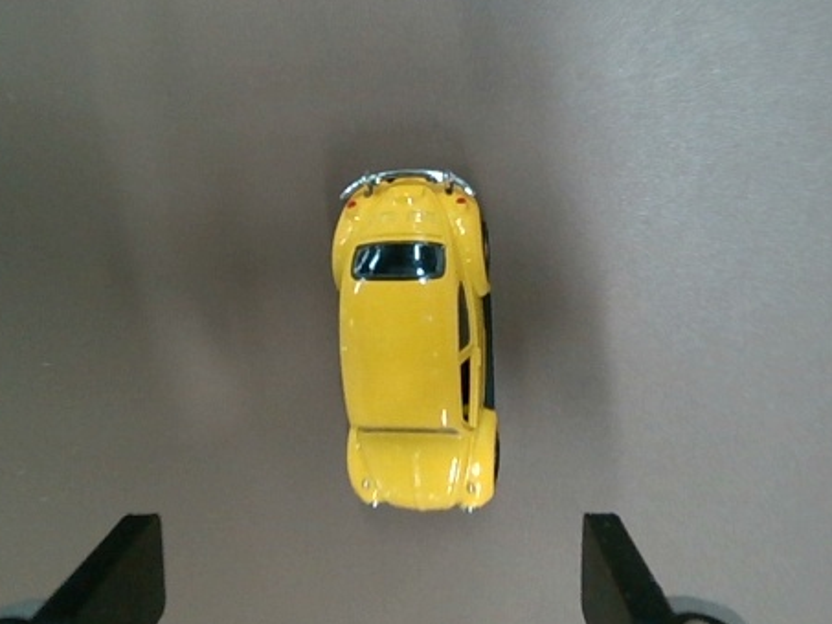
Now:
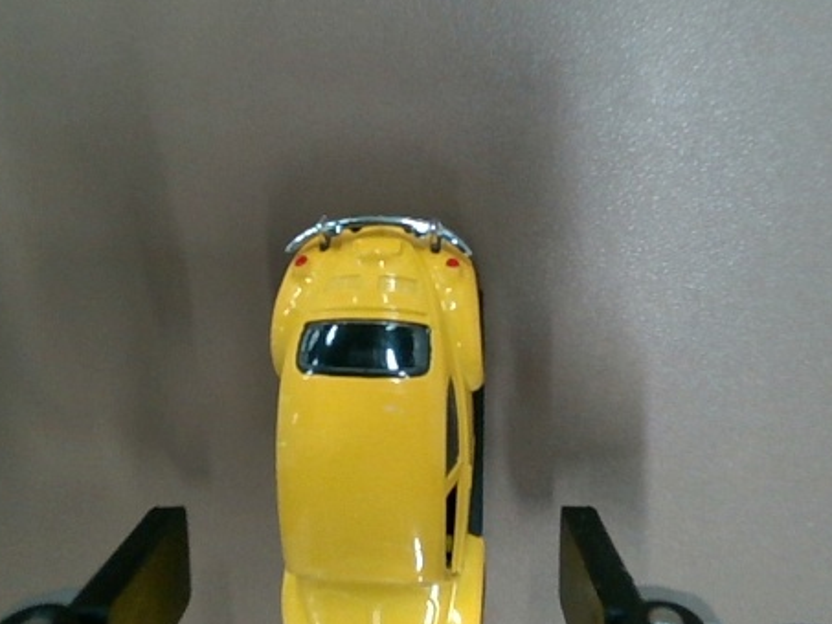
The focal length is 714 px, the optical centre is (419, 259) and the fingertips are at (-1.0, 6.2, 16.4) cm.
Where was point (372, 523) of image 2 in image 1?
[409, 390]
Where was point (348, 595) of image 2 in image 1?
[395, 450]
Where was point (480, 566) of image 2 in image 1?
[493, 431]
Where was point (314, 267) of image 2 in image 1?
[361, 208]
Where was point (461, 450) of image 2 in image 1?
[472, 334]
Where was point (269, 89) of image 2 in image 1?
[322, 80]
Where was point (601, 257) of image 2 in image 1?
[574, 194]
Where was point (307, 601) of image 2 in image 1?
[366, 454]
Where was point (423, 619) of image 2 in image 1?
[450, 467]
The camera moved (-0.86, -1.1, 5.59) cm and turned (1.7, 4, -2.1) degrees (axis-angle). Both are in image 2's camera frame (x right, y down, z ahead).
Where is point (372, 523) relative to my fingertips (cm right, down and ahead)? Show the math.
In image 1: (409, 390)
Lens distortion: small
Corrected for the turn = (409, 390) rotated by (-1.7, -4, 2.1) degrees = (354, 411)
Disparity in y = 411 - 523 = -112 px
Pixels from centre = 411 - 259 = 152 px
Depth = (focal length * move down - pixels from centre * move ahead) / disparity = (714 * (-1.1) - 152 * 5.59) / (-112) = (-785.4 - 849.68) / (-112) = -1635.08 / (-112) = 14.6 cm
Right of the camera = (x - centre x) * depth / focal length = (372 - 419) * 14.6 / 714 = -1.0 cm
Down from the camera = (y - centre y) * depth / focal length = (523 - 259) * 14.6 / 714 = 5.4 cm
Offset = (right, down, depth) - fingertips = (-1.0, 5.4, 14.6) - (-1.0, 6.2, 16.4) = (0.0, -0.8, -1.8) cm
If I closed now, would that point be between the fingertips? yes
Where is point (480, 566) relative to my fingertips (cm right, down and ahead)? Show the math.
In image 1: (493, 431)
Lens distortion: small
Corrected for the turn = (493, 431) rotated by (-1.7, -4, 2.1) degrees = (437, 454)
Disparity in y = 454 - 566 = -112 px
Pixels from centre = 454 - 259 = 195 px
Depth = (focal length * move down - pixels from centre * move ahead) / disparity = (714 * (-1.1) - 195 * 5.59) / (-112) = (-785.4 - 1090.05) / (-112) = -1875.45 / (-112) = 16.7 cm
Right of the camera = (x - centre x) * depth / focal length = (480 - 419) * 16.7 / 714 = 1.4 cm
Down from the camera = (y - centre y) * depth / focal length = (566 - 259) * 16.7 / 714 = 7.2 cm
Offset = (right, down, depth) - fingertips = (1.4, 7.2, 16.7) - (-1.0, 6.2, 16.4) = (2.4, 1.0, 0.3) cm
If I closed now, would that point be between the fingertips? maybe
